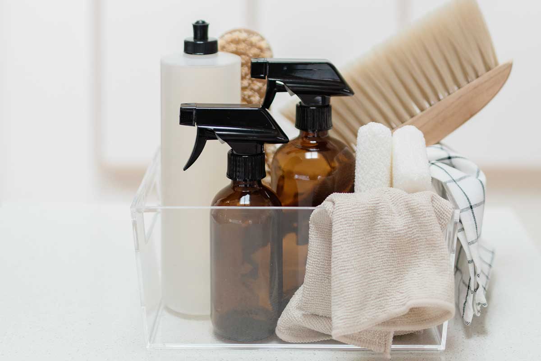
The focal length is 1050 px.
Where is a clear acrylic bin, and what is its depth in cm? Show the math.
Pixel: (201, 326)
Opposite edges: (136, 264), (444, 329)
Apparent size = sqrt((444 - 136)**2 + (329 - 264)**2) = 315 px
Real size ~ 27.9 cm
Depth = focal length * real size / apparent size = 1050 * 27.9 / 315 = 93.0 cm
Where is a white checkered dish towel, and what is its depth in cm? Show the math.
Pixel: (468, 227)
Opposite edges: (447, 147), (478, 314)
Apparent size = sqrt((478 - 447)**2 + (314 - 147)**2) = 170 px
Real size ~ 15.4 cm
Depth = focal length * real size / apparent size = 1050 * 15.4 / 170 = 95.1 cm
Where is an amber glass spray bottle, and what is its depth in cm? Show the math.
Pixel: (305, 151)
Opposite edges: (286, 301), (308, 60)
Apparent size = sqrt((308 - 286)**2 + (301 - 60)**2) = 242 px
Real size ~ 20.9 cm
Depth = focal length * real size / apparent size = 1050 * 20.9 / 242 = 90.7 cm
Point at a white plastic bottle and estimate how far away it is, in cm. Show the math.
Pixel: (202, 176)
Opposite edges: (183, 312), (200, 20)
Apparent size = sqrt((200 - 183)**2 + (312 - 20)**2) = 292 px
Real size ~ 25.8 cm
Depth = focal length * real size / apparent size = 1050 * 25.8 / 292 = 92.8 cm
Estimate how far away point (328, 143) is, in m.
0.924
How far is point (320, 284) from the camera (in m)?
0.872
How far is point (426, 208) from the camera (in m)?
0.849
